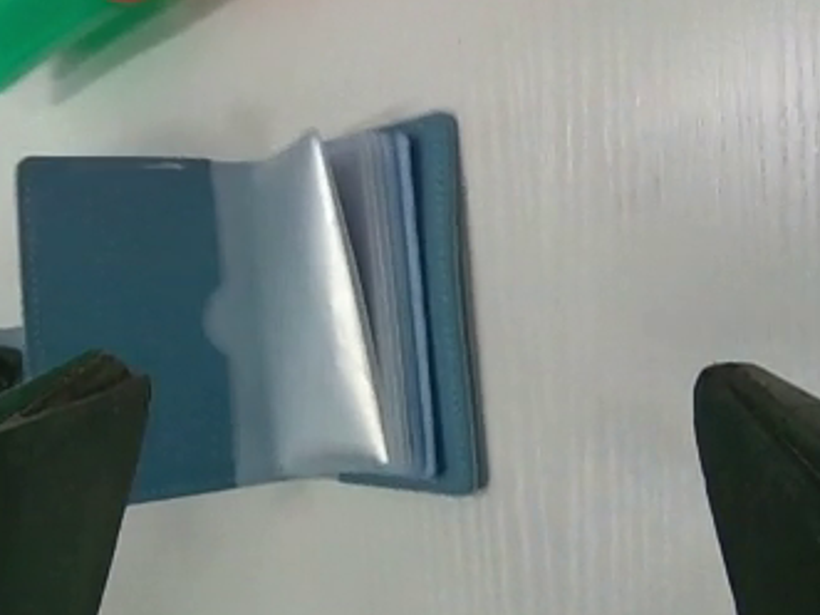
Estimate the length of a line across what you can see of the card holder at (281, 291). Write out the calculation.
True span: about 12.6 cm
Opposite edges: (27, 337), (466, 303)
Apparent span = sqrt((466 - 27)^2 + (337 - 303)^2) = 440 px
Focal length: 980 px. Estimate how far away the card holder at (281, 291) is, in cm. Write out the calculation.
Distance = focal length * true span / apparent span = 980 * 12.6 / 440 = 28.1 cm
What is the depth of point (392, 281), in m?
0.278
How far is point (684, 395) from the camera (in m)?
0.216
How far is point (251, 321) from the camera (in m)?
0.303
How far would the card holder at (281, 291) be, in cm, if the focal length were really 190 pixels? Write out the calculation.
Distance = focal length * true span / apparent span = 190 * 12.6 / 440 = 5.4 cm
